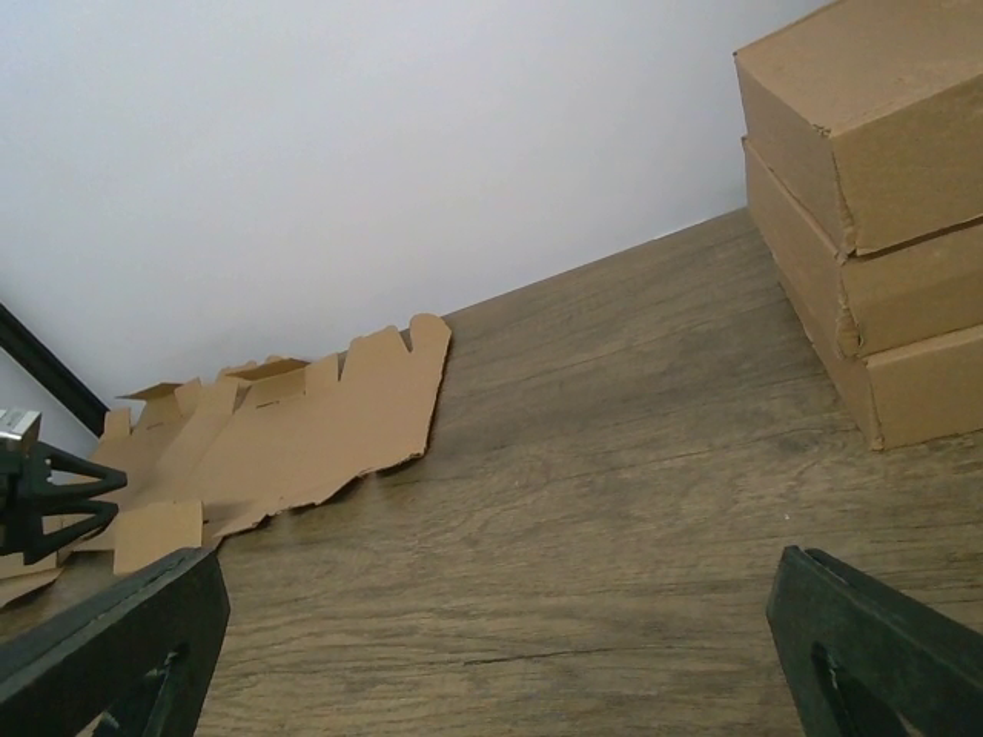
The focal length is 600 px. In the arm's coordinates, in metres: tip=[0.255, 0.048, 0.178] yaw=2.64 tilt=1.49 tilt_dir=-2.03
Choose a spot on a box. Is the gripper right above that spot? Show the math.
Box: at (862, 95)
Where the gripper would land: below the image
Offset right in the image ≈ 0.141 m
Offset up in the image ≈ 0.172 m
Image right, in the arm's axes = (cos(yaw), sin(yaw)) = (cos(2.64), sin(2.64)) = (-0.877, 0.481)
Image up, in the arm's axes = (-sin(yaw), cos(yaw)) = (-0.481, -0.877)
Move = offset right × image right + offset up × image up = 0.141 × (-0.877, 0.481) + 0.172 × (-0.481, -0.877) = (-0.206, -0.083) m
Target = tip + move = (0.255, 0.048) + (-0.206, -0.083) = (0.049, -0.035) m
Length of the move = √((-0.206)² + (-0.083)²) = 0.222 m
Lined up (within 0.02 m)? 0.222 ≥ 0.02, so no
